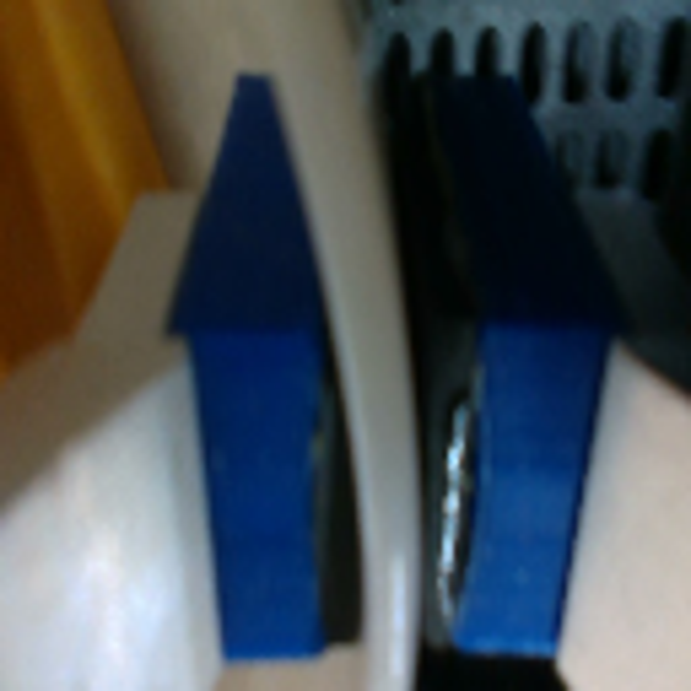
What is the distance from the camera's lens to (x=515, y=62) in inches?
6.19

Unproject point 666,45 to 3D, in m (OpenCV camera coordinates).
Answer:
(0.075, -0.052, 0.157)

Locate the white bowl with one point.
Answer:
(337, 164)

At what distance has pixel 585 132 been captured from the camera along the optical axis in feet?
0.537

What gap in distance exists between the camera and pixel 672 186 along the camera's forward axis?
6.66 inches

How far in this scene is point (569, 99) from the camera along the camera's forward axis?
161mm

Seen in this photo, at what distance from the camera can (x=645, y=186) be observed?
16.9 cm

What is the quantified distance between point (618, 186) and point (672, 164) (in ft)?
0.044

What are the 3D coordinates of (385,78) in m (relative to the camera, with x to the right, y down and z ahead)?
(0.009, -0.047, 0.157)

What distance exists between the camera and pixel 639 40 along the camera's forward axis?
157 mm

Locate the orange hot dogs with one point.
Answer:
(67, 164)

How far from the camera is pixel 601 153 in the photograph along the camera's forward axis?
16.6 centimetres

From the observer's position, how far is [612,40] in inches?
6.16
